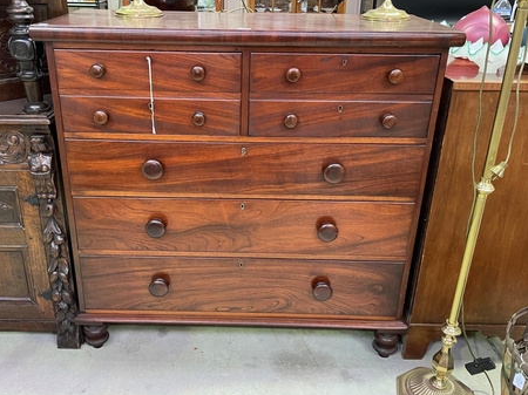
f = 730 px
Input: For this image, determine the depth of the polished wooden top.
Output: 2.09 m
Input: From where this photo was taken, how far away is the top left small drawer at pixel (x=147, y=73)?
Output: 2.16 m
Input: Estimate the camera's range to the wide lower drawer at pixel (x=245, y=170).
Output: 2.27 m
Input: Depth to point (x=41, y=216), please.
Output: 2.36 m
